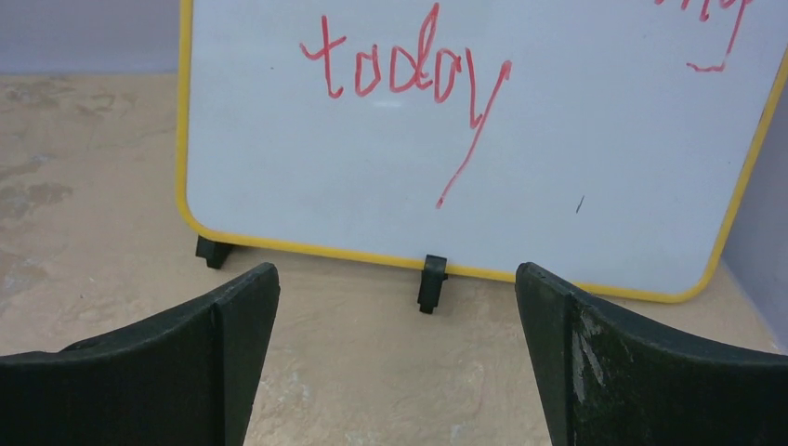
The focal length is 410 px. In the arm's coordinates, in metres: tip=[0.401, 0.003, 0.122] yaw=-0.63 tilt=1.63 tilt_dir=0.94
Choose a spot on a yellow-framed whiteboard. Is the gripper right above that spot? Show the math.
Yellow-framed whiteboard: at (465, 139)
Where the gripper would land: (397, 386)
Gap right in the image ~ 0.039 m
Gap up in the image ~ 0.110 m
Image right, in the arm's axes = (cos(yaw), sin(yaw)) = (cos(-0.63), sin(-0.63)) = (0.808, -0.589)
Image up, in the arm's axes = (-sin(yaw), cos(yaw)) = (0.589, 0.808)
Move = gap right * image right + gap up * image up = 0.039 * (0.808, -0.589) + 0.110 * (0.589, 0.808) = (0.096, 0.066) m
New position = tip + move = (0.401, 0.003) + (0.096, 0.066) = (0.497, 0.069) m
Length of the move = sqrt(0.096**2 + 0.066**2) = 0.116 m
Lined up (within 0.02 m)? 0.116 >= 0.02, so no
